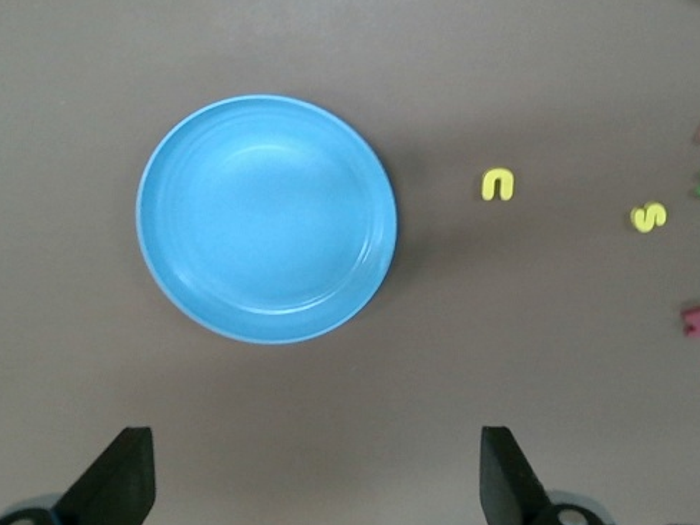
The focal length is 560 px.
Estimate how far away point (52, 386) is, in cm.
49.2
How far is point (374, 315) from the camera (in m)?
0.471
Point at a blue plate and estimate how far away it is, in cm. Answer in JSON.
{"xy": [268, 209], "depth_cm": 43.8}
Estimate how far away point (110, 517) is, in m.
0.124
